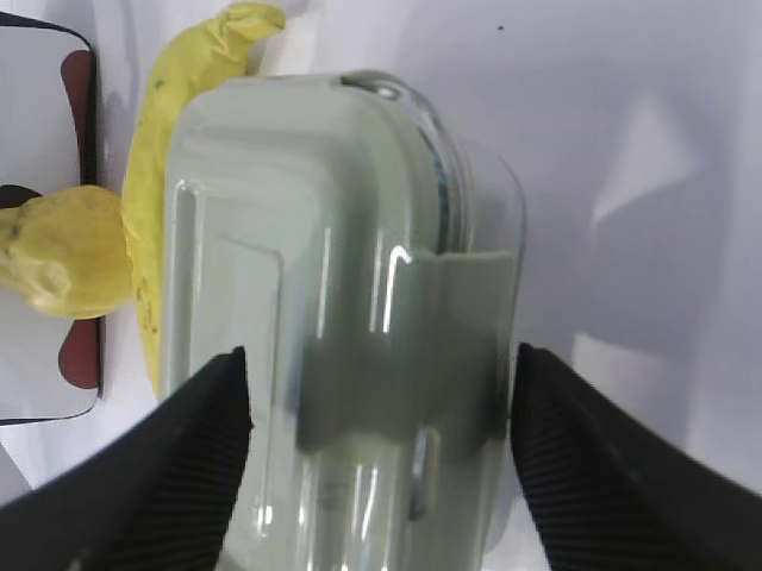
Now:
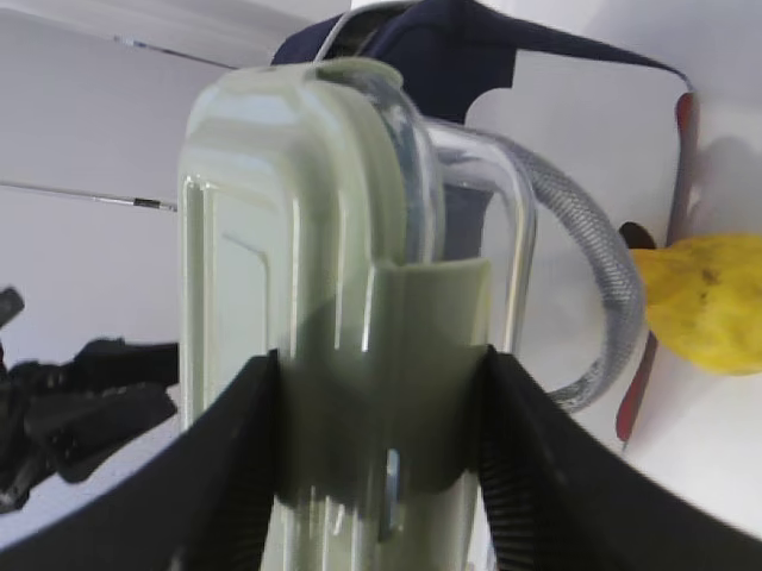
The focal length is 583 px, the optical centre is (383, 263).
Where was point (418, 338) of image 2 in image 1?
moved
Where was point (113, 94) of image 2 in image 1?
out of view
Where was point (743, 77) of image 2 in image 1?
[113, 32]
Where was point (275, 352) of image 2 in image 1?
on the gripper
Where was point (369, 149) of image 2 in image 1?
moved
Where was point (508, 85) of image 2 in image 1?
out of view
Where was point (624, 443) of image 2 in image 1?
[97, 391]
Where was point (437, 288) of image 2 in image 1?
moved
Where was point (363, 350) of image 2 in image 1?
moved
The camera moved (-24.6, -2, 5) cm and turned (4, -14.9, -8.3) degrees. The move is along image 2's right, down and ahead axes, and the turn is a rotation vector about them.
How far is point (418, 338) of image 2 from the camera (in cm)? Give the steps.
Same point in image 1: it moved, so can't triangulate
Depth ≈ 10.0 cm
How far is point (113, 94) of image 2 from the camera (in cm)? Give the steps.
Same point in image 1: out of view, so can't triangulate
Depth ≈ 104.8 cm
